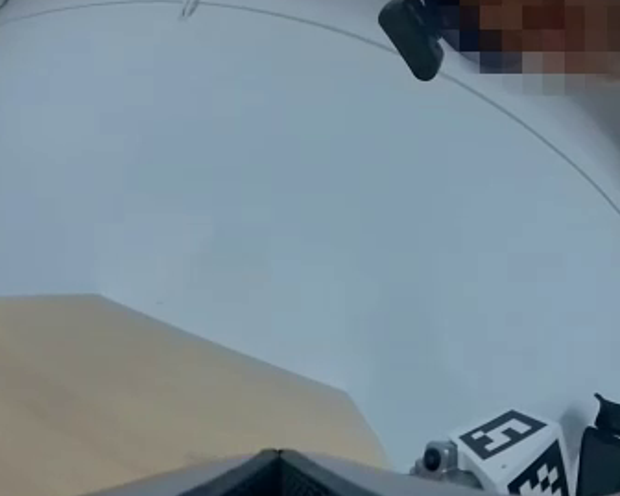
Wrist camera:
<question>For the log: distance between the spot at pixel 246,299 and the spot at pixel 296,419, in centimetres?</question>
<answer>47.3 centimetres</answer>
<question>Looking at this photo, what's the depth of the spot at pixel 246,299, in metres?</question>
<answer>0.910 metres</answer>
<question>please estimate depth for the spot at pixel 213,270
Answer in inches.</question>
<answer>35.9 inches</answer>
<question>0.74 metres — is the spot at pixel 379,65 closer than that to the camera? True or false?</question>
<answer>false</answer>
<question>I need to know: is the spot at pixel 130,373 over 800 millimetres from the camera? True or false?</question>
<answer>false</answer>
